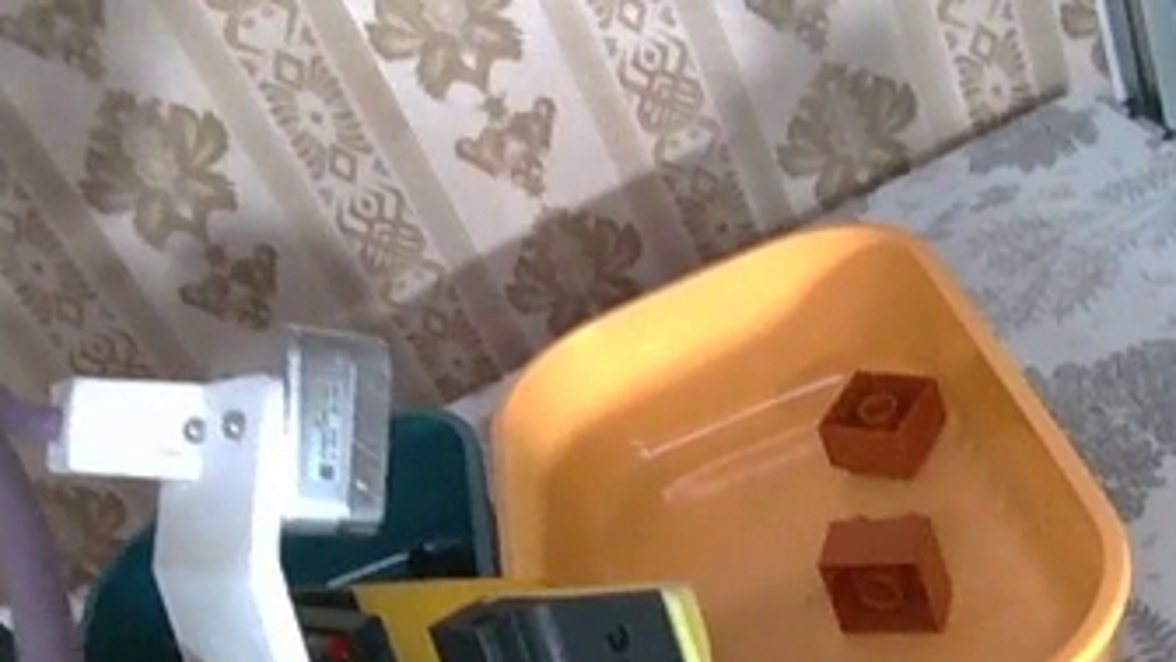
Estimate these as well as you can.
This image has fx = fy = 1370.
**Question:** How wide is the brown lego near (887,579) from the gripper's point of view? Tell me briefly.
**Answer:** The brown lego near (887,579) is roughly 36 millimetres across.

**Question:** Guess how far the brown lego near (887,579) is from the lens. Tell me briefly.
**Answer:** In camera coordinates, the brown lego near (887,579) has a depth of 411 millimetres.

